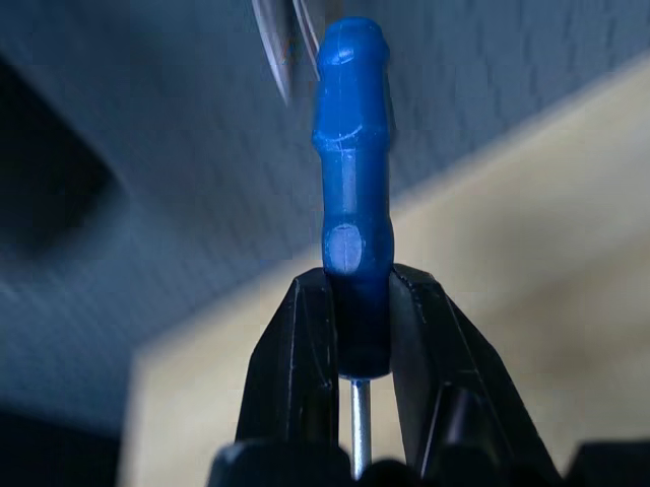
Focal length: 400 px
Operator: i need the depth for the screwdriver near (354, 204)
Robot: 97 mm, roughly.
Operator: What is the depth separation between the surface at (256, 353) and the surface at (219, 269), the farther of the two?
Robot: Just about 265 mm.
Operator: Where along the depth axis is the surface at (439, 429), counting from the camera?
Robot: About 67 mm from the camera.
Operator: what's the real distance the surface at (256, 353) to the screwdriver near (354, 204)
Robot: Around 43 mm.
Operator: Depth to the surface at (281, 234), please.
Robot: Roughly 321 mm from the viewpoint.
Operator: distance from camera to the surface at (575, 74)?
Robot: 262 mm.
